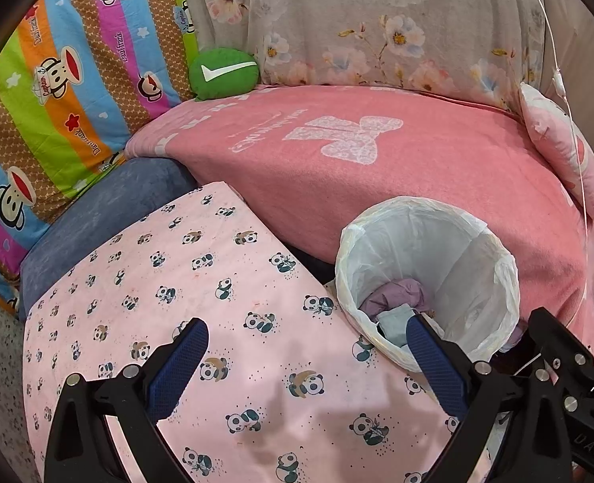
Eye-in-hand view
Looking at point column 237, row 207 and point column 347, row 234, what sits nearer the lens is point column 347, row 234.
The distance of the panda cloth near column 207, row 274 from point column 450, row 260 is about 15.0 in.
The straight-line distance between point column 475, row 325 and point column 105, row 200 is 38.3 in.
